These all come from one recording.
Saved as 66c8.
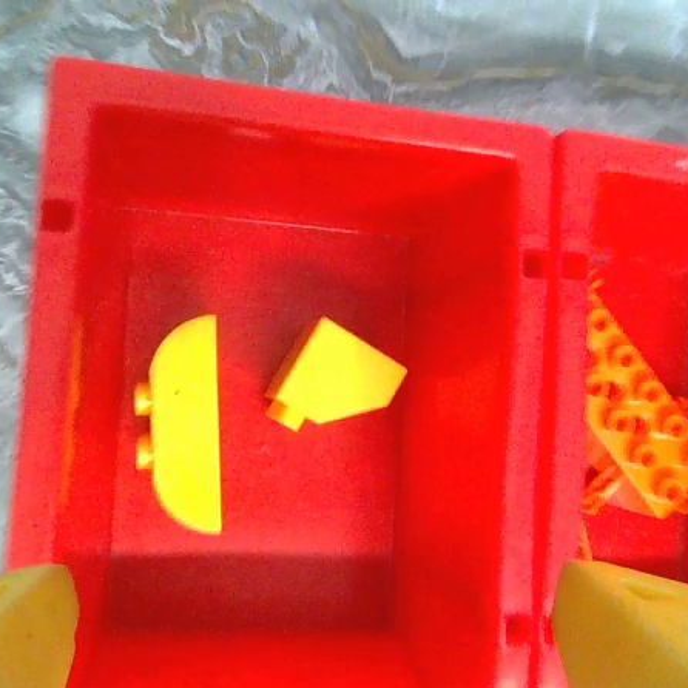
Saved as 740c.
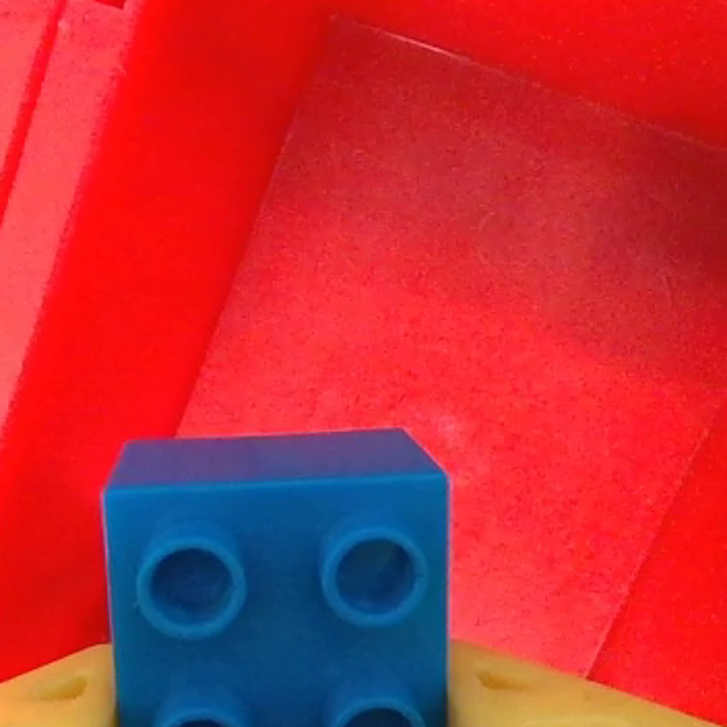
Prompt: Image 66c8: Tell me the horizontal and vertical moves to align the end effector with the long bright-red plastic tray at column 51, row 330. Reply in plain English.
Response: The move is 5.5 centimeters left and 2.5 centimeters up.

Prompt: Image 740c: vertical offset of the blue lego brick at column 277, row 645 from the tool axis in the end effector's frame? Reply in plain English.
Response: Move 1.7 centimeters up.

